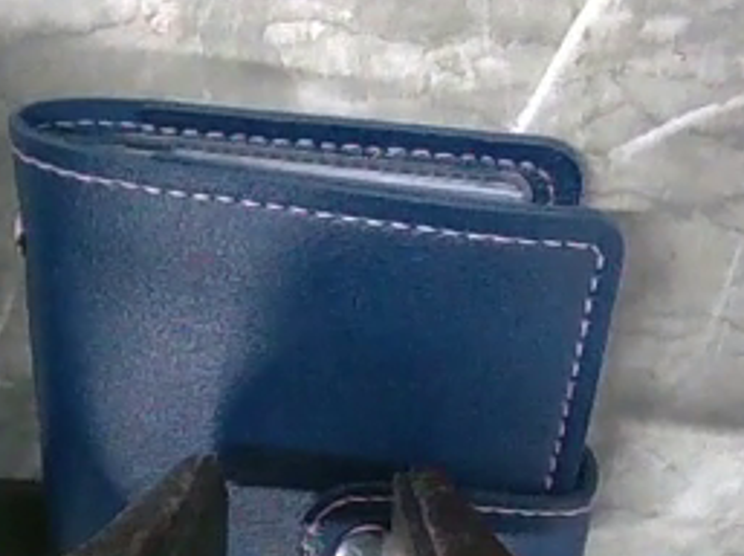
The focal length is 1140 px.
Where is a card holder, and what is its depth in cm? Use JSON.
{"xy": [325, 305], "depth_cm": 14.0}
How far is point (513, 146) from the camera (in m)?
0.142
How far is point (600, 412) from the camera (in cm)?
16.2
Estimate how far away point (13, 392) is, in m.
0.179
